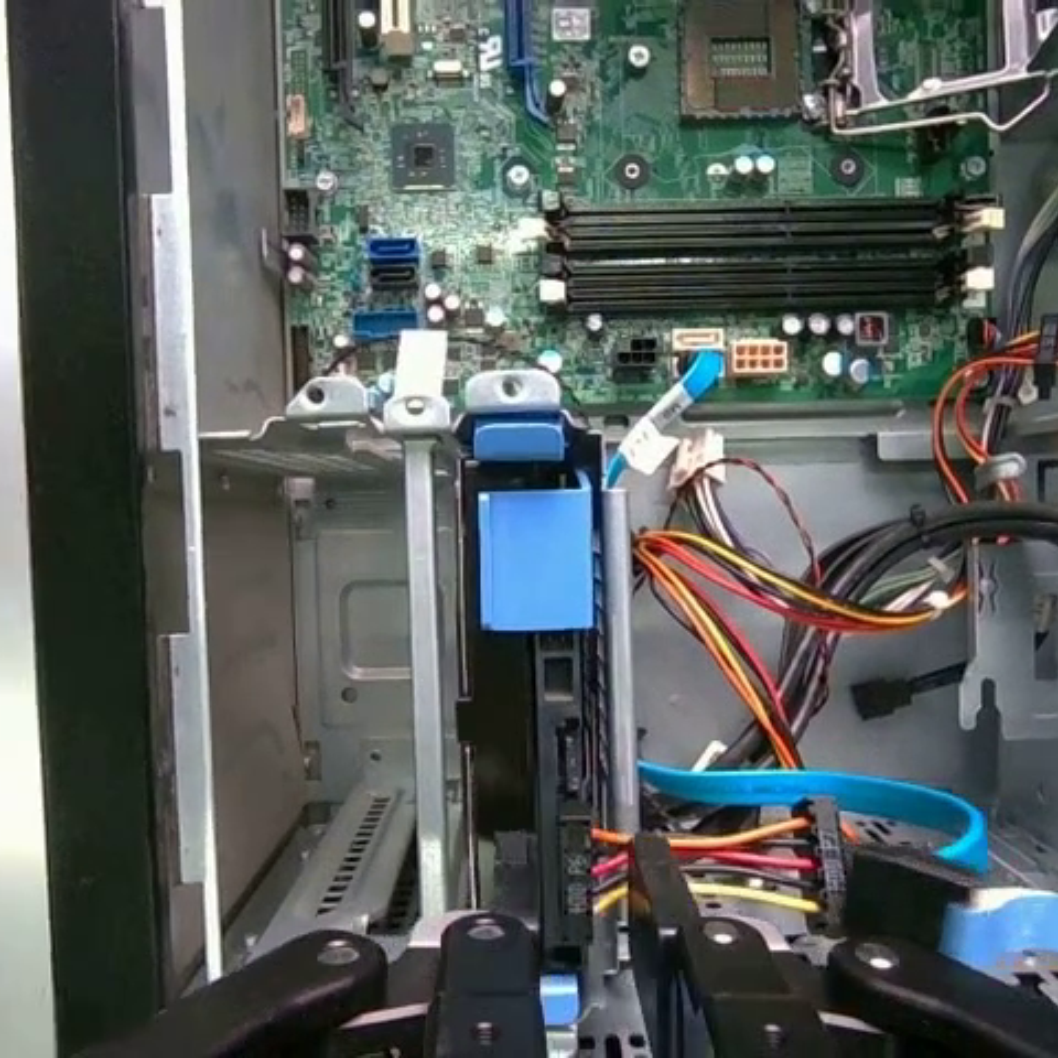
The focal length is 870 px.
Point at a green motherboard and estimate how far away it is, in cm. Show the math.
Position in the image: (605, 170)
Edge pixels: (287, 204), (953, 204)
Span in the image = 953 − 287 = 666 px
Physical span ≈ 22.6 cm
Distance from the camera = focal length × physical span ÷ span in the image = 870 × 22.6 ÷ 666 = 29.5 cm
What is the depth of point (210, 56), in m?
0.244
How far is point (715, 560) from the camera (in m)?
0.251
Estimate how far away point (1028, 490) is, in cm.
28.5
